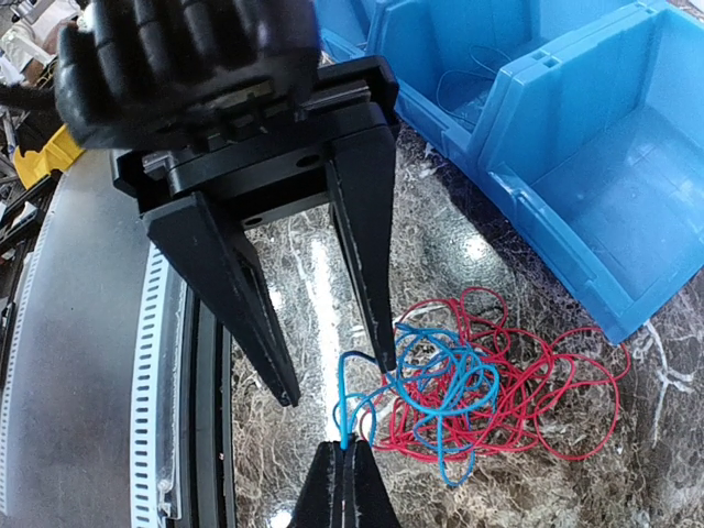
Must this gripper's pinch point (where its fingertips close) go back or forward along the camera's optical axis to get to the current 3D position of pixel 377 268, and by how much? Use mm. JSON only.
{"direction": "forward", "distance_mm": 22}

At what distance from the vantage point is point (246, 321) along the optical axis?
11.3 cm

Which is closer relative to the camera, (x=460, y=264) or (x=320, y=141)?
(x=320, y=141)

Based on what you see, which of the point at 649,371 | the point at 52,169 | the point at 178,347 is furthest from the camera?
the point at 52,169

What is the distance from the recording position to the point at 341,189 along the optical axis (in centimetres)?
11.0

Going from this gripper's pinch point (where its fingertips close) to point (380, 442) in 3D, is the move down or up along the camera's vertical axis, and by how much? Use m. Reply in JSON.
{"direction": "down", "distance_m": 0.070}

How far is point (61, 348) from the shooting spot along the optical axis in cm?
39.8

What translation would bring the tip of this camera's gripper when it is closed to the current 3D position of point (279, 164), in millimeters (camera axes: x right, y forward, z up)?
(-19, 17, 82)

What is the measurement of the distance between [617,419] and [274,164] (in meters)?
0.252

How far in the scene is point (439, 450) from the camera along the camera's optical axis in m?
0.208

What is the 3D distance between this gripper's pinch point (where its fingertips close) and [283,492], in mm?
194

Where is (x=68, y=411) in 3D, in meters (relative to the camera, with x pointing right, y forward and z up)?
(-0.327, 0.347, -0.176)

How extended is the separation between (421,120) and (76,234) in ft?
1.745

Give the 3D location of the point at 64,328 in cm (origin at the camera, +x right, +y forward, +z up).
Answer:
(-37.6, 41.2, -8.6)

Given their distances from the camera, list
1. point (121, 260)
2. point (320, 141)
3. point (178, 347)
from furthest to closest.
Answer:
point (121, 260) > point (178, 347) > point (320, 141)

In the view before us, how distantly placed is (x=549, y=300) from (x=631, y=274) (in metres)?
0.070

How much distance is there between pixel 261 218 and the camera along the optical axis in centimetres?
15.7

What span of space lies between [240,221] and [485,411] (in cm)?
19.0

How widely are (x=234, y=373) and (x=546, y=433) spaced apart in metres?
0.243

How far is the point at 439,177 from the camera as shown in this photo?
0.314 m

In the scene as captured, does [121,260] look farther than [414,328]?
Yes

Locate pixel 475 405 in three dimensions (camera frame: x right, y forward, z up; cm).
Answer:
(8.3, 21.4, -8.7)

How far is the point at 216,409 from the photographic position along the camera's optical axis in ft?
0.963

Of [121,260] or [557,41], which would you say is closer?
[557,41]

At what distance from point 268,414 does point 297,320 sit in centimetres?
7.9

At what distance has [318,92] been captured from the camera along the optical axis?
113 mm

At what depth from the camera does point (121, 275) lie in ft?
1.327
